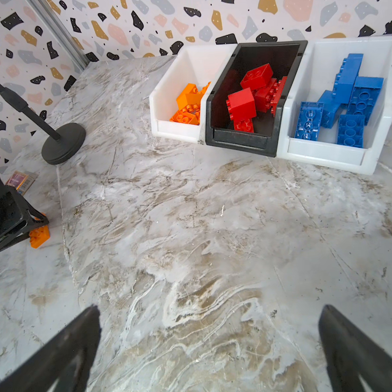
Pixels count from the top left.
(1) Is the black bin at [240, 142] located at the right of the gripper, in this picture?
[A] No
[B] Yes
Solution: B
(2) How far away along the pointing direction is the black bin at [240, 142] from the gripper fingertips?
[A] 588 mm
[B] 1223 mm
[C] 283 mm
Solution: C
